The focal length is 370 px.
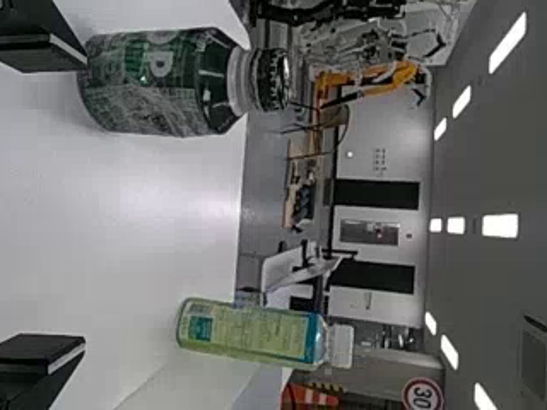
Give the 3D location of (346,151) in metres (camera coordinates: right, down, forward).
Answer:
(1.871, -1.398, 9.640)

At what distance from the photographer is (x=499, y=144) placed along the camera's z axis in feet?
17.068

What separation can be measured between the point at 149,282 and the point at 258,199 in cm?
361.0

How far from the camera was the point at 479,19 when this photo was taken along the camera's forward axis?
6.362 meters

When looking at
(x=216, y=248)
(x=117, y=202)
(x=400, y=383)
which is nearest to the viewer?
(x=117, y=202)

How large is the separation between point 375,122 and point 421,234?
3149 mm

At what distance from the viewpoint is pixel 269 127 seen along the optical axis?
4052mm

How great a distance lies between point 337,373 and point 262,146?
6.288 metres

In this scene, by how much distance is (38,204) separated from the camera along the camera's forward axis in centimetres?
21.8

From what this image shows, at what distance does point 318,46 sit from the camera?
4.752 metres

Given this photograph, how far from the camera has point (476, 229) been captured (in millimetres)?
6038

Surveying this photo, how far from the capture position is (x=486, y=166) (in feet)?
18.788

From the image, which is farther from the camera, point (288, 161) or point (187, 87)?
point (288, 161)

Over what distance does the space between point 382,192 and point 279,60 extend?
979.7 cm

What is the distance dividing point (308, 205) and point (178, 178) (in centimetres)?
554.9

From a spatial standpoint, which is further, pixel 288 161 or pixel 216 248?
pixel 288 161

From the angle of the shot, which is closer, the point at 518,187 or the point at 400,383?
the point at 518,187

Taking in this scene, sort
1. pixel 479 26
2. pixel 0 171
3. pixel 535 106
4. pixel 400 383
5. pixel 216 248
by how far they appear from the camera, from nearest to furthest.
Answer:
1. pixel 0 171
2. pixel 216 248
3. pixel 535 106
4. pixel 479 26
5. pixel 400 383

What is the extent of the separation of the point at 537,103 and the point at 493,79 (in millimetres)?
1728

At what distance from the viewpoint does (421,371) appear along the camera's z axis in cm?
778.6

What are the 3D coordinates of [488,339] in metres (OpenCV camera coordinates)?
(2.977, 1.869, 5.188)

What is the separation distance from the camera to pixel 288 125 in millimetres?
4631

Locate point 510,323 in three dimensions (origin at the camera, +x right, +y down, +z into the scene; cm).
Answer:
(283.5, 142.8, 448.1)
